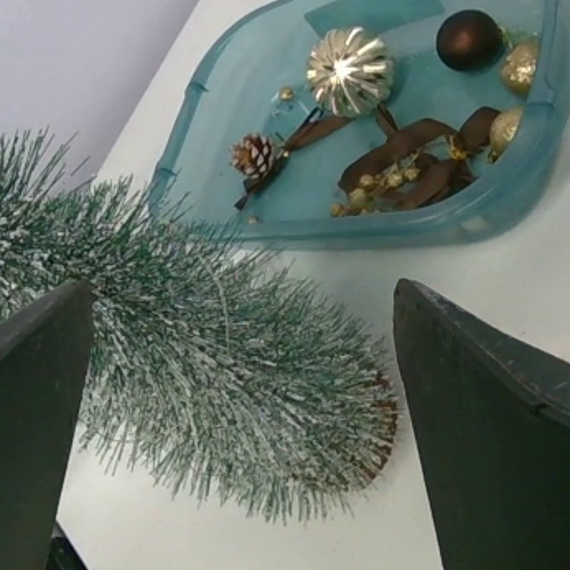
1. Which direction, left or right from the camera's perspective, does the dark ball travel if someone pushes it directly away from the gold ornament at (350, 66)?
right
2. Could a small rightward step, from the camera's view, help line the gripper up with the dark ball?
yes
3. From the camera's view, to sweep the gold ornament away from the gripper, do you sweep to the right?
yes
